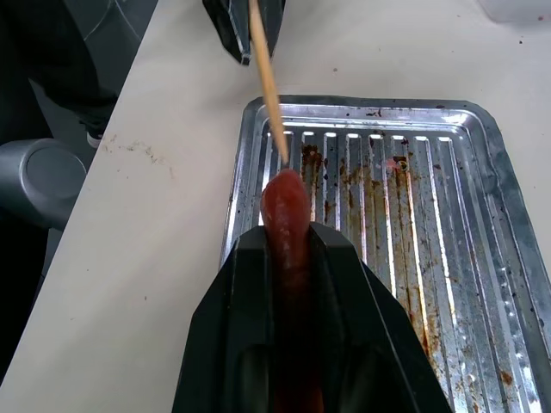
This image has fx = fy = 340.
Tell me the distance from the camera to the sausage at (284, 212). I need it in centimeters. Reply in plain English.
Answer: 9 centimeters.
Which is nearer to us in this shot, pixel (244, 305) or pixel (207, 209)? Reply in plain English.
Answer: It's pixel (244, 305).
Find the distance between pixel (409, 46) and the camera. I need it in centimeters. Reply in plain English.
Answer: Around 24 centimeters.
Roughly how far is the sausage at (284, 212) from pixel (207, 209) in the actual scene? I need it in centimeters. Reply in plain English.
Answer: That's roughly 10 centimeters.
